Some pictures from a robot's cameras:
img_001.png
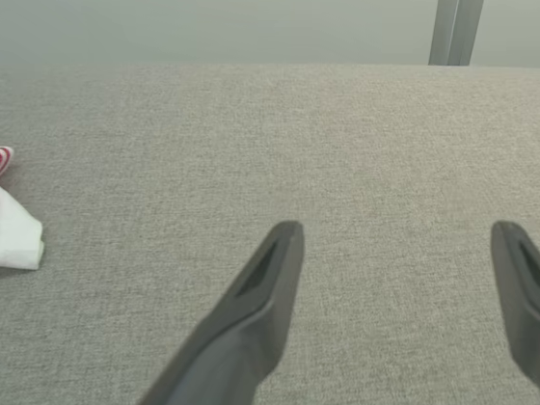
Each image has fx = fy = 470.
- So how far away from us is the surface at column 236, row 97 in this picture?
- 0.372 m
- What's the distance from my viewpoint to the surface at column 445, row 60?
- 0.734 m
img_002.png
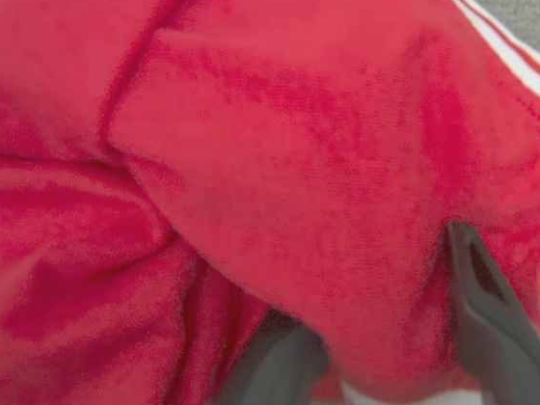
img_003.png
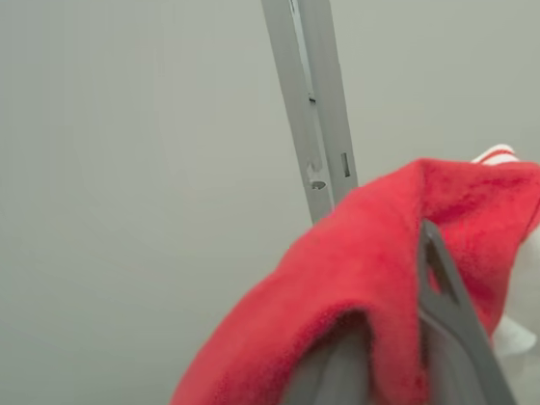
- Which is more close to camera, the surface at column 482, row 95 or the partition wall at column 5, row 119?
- The partition wall at column 5, row 119
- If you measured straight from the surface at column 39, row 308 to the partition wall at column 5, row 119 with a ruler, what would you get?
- 0.215 m
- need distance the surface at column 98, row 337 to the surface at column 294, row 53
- 0.421 m
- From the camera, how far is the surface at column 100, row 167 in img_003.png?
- 0.566 m
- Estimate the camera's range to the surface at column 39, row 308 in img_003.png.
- 0.600 m
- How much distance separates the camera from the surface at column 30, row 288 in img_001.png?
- 0.234 m
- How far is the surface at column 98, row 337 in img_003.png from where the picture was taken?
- 0.631 m
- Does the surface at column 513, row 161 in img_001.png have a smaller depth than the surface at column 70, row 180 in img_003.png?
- Yep
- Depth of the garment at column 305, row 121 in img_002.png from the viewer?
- 0.083 m
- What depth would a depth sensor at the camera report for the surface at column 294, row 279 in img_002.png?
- 0.083 m
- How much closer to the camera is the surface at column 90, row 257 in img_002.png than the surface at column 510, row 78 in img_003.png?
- 0.567 m
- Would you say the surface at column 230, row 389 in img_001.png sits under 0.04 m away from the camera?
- Nope
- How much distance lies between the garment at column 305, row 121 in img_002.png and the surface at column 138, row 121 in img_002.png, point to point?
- 0.028 m
